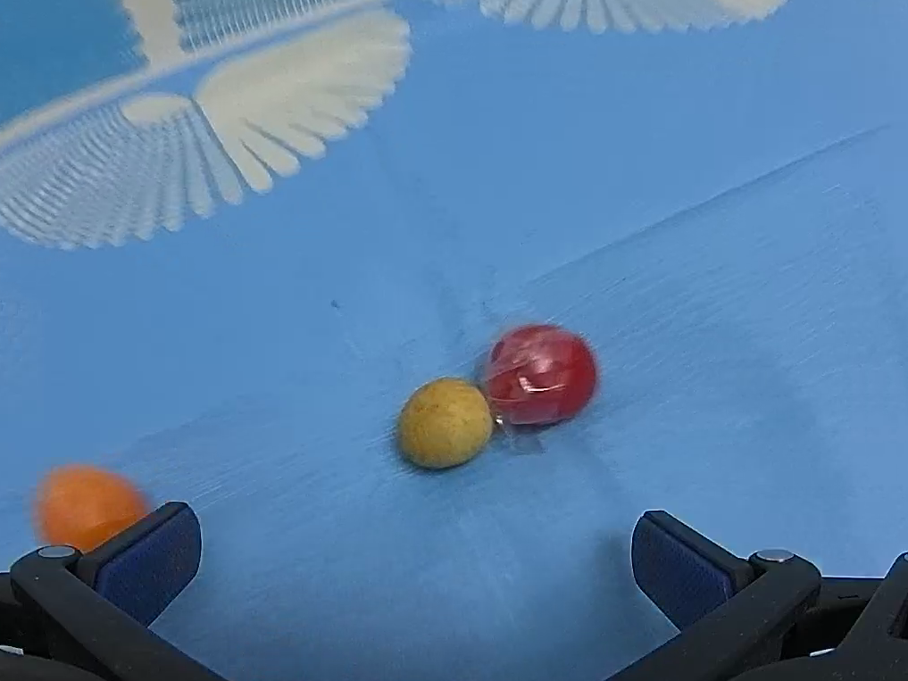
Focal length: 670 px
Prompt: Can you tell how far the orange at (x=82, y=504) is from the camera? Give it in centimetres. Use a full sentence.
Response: Relative to the camera, the orange at (x=82, y=504) sits at a depth of 16.6 centimetres.

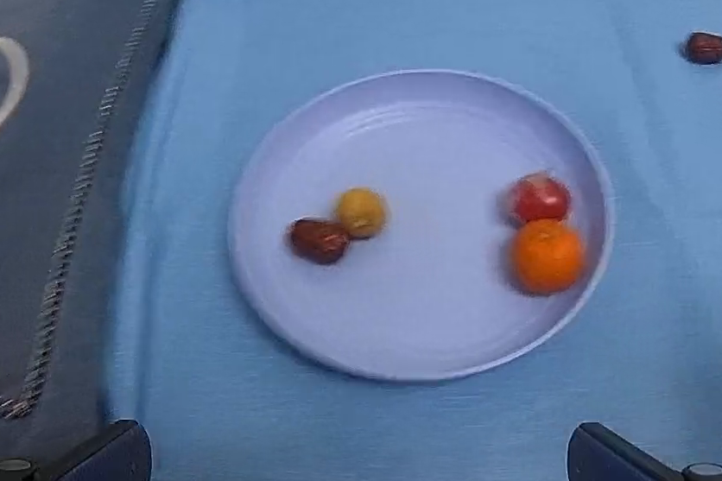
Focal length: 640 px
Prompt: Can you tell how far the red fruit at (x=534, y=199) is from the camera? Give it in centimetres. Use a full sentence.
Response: Relative to the camera, the red fruit at (x=534, y=199) sits at a depth of 32.4 centimetres.

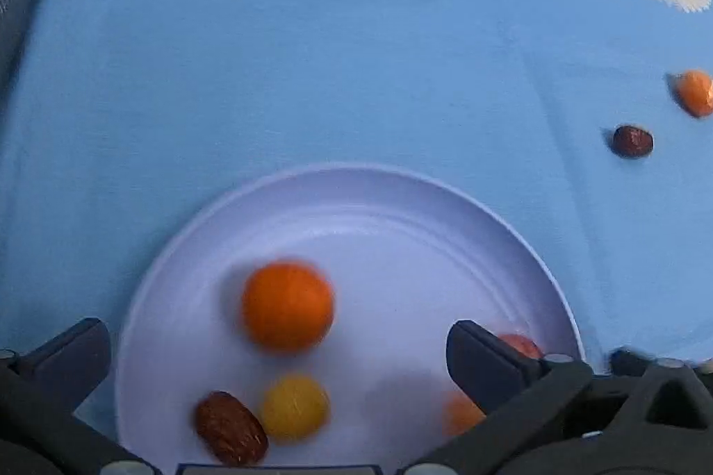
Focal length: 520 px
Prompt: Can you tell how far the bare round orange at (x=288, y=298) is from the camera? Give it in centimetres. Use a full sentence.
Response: Relative to the camera, the bare round orange at (x=288, y=298) sits at a depth of 19.2 centimetres.

